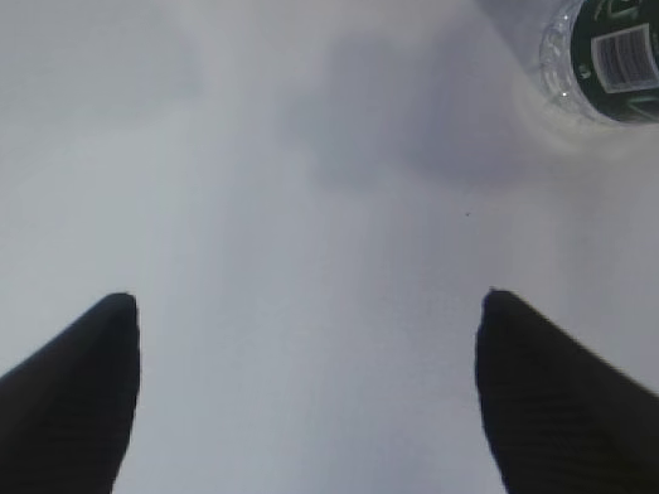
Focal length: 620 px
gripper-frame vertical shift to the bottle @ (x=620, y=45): 4cm up
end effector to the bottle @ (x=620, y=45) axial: 11cm
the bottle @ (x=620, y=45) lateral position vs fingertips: 11cm to the right
